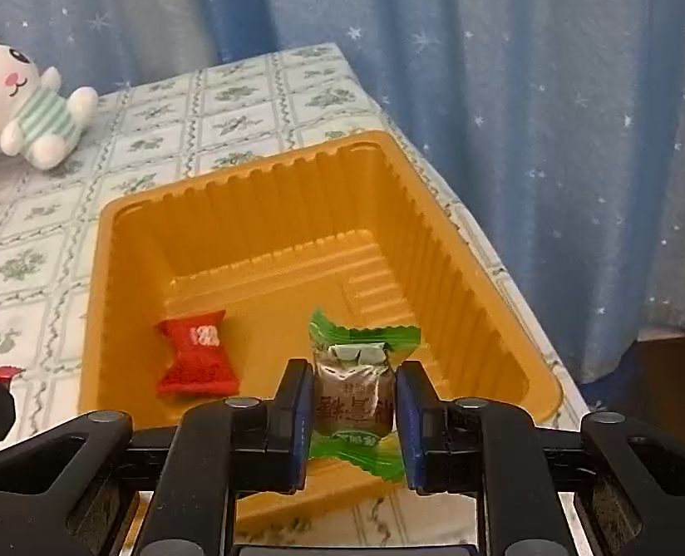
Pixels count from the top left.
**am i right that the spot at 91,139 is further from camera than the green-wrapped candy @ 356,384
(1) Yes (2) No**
(1)

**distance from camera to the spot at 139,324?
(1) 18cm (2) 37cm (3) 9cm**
(2)

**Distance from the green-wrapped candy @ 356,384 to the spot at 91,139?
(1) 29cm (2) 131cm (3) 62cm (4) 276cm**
(3)

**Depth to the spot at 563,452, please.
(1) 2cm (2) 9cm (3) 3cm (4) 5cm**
(2)

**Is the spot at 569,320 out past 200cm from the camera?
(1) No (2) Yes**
(1)

